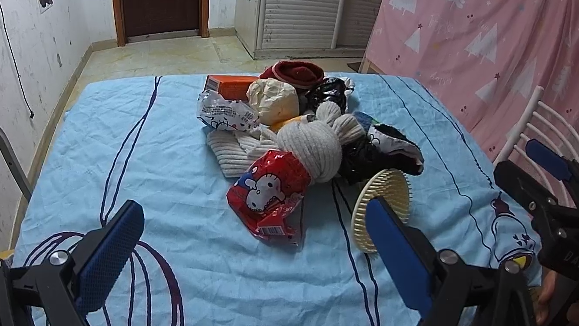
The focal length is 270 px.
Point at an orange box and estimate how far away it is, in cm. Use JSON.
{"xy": [232, 88], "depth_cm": 27.8}
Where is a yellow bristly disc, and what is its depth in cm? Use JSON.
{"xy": [389, 184], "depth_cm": 19.6}
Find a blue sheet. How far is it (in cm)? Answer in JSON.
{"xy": [208, 308], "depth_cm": 14.6}
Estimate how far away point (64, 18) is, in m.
1.507
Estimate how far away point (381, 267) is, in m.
0.173
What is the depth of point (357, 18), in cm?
221.2
